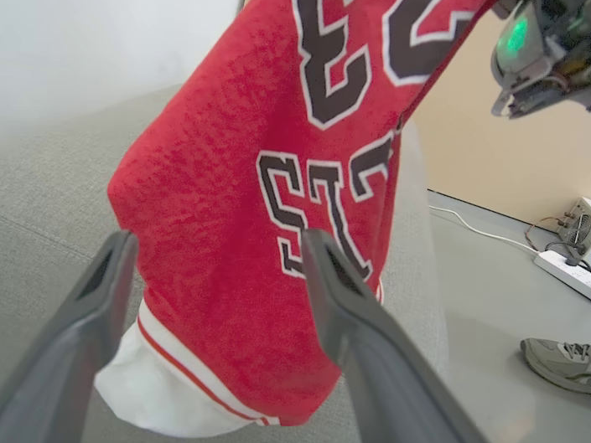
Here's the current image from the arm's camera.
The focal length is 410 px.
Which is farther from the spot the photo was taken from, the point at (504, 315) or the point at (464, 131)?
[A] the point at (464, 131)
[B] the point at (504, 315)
A
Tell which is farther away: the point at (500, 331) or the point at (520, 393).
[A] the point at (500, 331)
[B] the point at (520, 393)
A
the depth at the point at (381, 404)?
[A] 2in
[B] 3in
B
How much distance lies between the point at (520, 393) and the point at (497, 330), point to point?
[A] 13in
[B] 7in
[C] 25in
B
